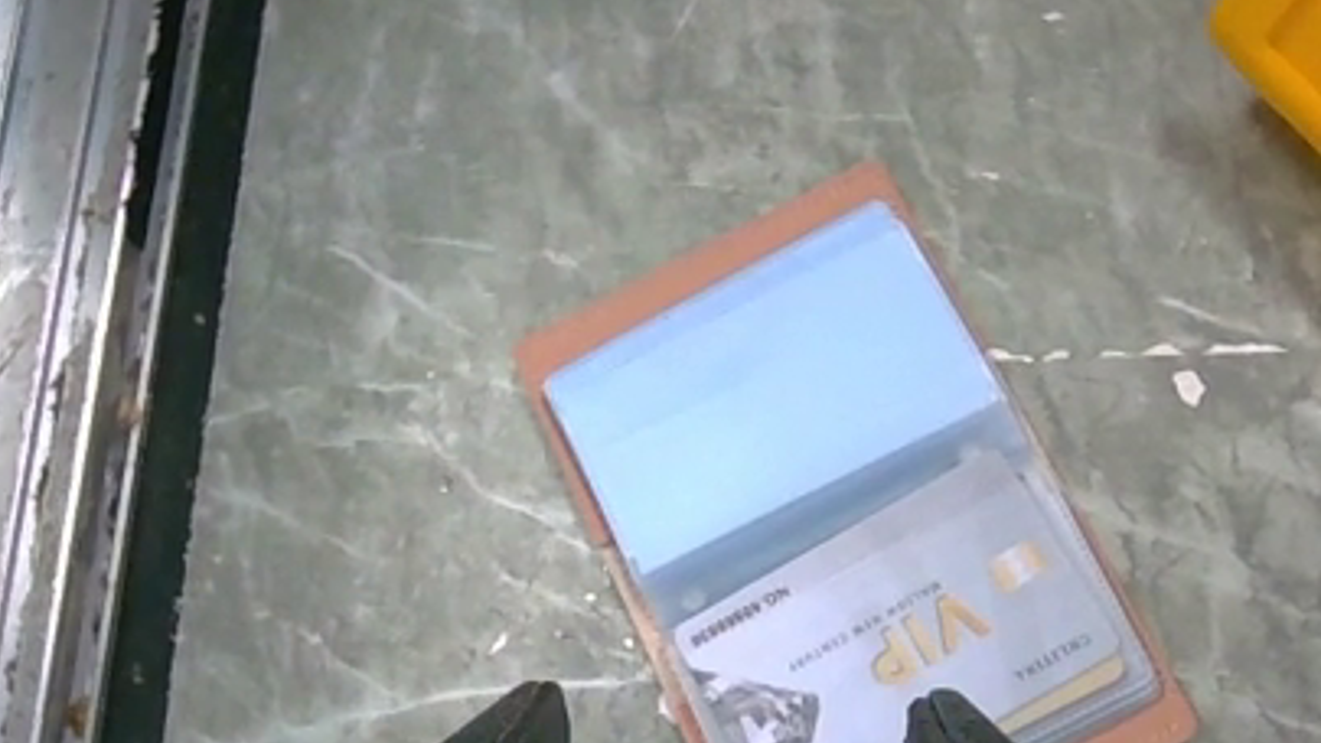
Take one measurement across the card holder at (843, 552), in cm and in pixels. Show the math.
Real size: about 10.4 cm
Edges: (643, 645), (1040, 447)
Size in pixels = sqrt((1040 - 643)^2 + (645 - 447)^2) = 444 px
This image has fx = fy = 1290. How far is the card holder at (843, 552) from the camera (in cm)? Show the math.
Distance = focal length * real size / size in pixels = 1290 * 10.4 / 444 = 30.2 cm
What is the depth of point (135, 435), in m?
0.35
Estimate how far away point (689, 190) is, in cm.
33.4
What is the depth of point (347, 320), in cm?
34.3
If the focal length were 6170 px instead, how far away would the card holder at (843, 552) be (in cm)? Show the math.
Distance = focal length * real size / size in pixels = 6170 * 10.4 / 444 = 144.5 cm
